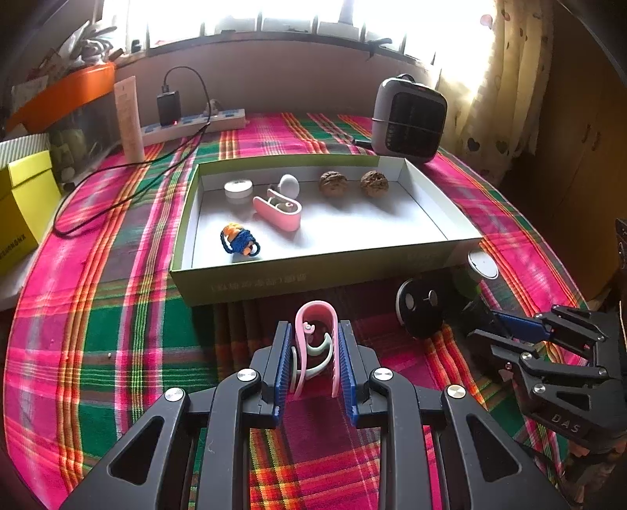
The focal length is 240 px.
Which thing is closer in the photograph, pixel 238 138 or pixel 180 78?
pixel 238 138

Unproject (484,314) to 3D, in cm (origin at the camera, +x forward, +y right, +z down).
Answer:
(13.5, 11.8, 3.3)

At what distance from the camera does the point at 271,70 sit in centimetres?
43.4

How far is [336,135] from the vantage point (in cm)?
39.0

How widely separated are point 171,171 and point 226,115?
18.5 centimetres

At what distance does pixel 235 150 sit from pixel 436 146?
31.1 cm

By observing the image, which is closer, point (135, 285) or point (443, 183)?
point (135, 285)

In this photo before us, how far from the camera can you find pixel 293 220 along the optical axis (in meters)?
0.194

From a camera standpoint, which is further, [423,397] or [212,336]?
[212,336]

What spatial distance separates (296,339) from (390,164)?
0.241 metres

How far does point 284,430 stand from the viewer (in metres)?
0.105

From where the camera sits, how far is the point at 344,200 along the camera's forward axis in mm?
241

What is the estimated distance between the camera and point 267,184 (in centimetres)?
24.5

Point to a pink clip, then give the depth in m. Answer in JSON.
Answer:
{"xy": [314, 330], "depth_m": 0.119}

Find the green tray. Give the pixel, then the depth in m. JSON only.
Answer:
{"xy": [251, 281], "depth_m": 0.139}

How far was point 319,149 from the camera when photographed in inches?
12.99

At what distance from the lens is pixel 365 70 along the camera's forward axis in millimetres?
487

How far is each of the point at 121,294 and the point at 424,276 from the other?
0.804ft

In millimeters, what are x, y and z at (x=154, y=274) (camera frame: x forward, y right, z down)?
(159, -123, 6)
